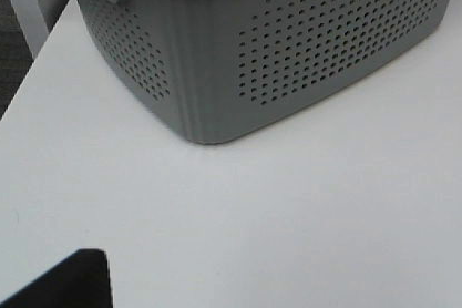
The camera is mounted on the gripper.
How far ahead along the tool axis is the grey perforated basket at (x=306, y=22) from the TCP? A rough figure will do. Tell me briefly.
About 32 centimetres along the axis.
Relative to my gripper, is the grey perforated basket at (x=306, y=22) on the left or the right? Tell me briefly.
Hmm, right.
